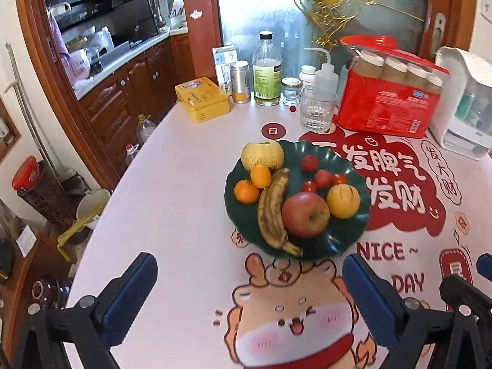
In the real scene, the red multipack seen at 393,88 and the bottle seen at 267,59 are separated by 0.305 metres, point to point.
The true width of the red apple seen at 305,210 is 0.064 metres.
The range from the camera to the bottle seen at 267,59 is 0.470 metres.
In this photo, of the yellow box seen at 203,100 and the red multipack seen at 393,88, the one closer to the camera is the red multipack.
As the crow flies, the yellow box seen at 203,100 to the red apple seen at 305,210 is 0.387 metres.
